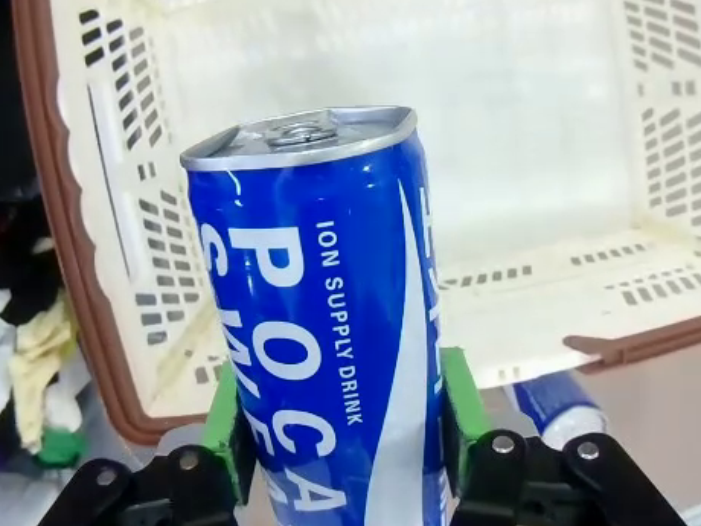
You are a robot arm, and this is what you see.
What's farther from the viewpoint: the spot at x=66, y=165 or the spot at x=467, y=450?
spot at x=66, y=165
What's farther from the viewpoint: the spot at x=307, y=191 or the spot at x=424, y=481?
spot at x=424, y=481
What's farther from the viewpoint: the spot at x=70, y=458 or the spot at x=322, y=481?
spot at x=70, y=458
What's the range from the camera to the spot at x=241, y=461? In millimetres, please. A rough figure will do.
114
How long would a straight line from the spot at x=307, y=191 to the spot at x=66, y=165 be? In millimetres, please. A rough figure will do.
175
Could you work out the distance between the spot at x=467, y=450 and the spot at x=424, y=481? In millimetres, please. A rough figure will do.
20
